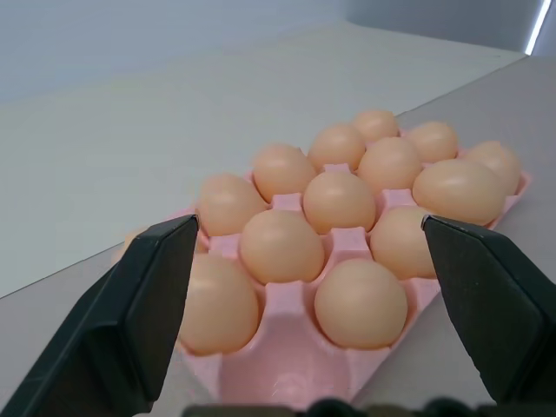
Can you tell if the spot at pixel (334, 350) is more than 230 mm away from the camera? no
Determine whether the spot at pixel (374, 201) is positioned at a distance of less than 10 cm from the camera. no
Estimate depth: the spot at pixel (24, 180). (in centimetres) Approximately 30.8 cm.
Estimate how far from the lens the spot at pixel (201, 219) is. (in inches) 7.8 in from the camera.
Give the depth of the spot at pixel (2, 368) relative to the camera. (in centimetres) It's 16.6 cm away.
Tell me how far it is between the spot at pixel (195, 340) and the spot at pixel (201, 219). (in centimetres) Somewhere around 7.6 cm.
